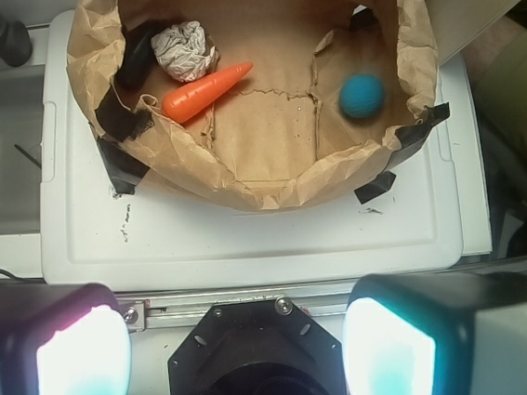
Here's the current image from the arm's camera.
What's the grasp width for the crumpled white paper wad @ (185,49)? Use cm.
around 5.2 cm
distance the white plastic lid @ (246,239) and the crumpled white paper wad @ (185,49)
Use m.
around 0.186 m
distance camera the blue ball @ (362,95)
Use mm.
around 272 mm
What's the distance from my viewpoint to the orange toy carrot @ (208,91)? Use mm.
around 288 mm
